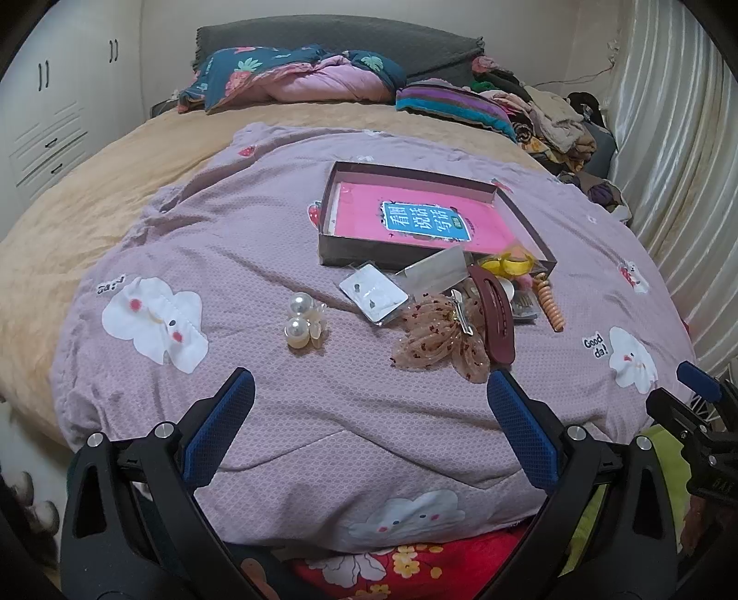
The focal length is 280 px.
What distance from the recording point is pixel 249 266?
0.935 feet

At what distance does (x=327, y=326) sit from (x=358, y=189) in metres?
0.278

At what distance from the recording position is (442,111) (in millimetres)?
1072

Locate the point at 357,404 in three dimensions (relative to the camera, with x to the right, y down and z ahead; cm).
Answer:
(-0.8, 8.3, 20.4)

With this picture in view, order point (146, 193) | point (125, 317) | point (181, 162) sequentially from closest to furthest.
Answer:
point (125, 317), point (146, 193), point (181, 162)

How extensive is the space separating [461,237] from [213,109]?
4.306ft

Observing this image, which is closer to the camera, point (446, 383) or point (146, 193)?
point (446, 383)

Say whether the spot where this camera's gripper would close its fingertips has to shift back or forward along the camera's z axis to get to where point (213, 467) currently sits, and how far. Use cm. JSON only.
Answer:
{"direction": "back", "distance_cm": 6.5}

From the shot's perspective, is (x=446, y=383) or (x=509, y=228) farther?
(x=509, y=228)

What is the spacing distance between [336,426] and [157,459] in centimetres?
15.8

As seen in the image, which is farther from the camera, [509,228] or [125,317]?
[509,228]

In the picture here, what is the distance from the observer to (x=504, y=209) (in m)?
0.449

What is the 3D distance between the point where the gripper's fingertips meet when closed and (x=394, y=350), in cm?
11.0

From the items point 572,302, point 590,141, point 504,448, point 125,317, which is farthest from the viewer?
point 590,141

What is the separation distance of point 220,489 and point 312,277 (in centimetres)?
21.8

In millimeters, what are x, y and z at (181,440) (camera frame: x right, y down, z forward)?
(-53, 41, 60)

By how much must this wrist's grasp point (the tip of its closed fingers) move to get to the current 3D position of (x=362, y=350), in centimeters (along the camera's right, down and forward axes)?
(-0.5, 1.4, 11.1)

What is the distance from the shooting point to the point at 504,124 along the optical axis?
1105 mm

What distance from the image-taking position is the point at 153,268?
0.874ft

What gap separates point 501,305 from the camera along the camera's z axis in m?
0.254

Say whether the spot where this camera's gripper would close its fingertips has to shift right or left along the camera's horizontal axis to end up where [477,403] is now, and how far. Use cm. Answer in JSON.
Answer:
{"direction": "right", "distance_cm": 9.3}

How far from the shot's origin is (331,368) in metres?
0.226

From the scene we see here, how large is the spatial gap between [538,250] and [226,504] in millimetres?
462

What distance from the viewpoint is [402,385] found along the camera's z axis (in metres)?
0.220

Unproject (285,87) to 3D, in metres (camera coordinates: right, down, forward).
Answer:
(-0.376, -0.943, 1.002)

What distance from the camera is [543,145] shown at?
1409 millimetres

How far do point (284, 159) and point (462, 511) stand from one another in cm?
60.4
